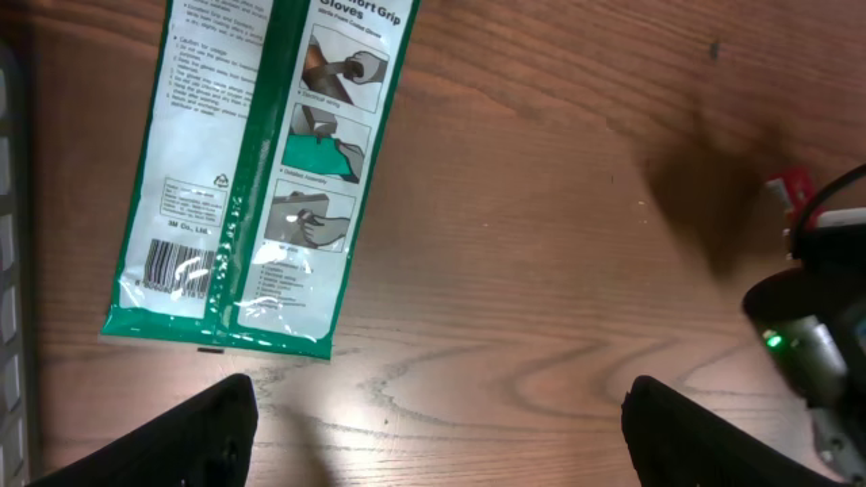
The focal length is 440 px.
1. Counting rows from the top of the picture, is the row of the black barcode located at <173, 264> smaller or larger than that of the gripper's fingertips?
smaller
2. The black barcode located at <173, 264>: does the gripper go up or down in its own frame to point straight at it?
down
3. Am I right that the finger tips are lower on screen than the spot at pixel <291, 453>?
no
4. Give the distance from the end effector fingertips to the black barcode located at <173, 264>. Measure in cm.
23.2
